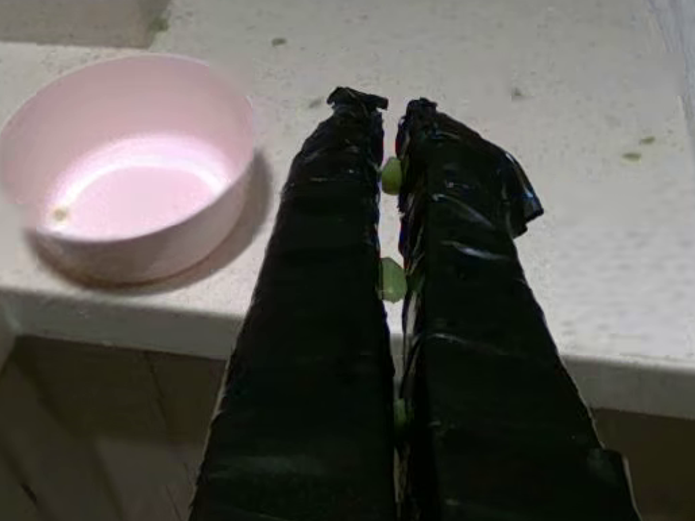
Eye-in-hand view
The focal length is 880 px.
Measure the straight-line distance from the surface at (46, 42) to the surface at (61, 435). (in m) 0.231
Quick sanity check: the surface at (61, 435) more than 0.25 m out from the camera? yes
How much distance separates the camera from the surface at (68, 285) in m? 0.397
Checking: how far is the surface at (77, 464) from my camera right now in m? 0.534
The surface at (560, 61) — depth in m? 0.487
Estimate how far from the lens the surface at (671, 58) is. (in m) 0.487
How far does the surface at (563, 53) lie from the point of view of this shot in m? 0.492
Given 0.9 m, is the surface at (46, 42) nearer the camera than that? yes
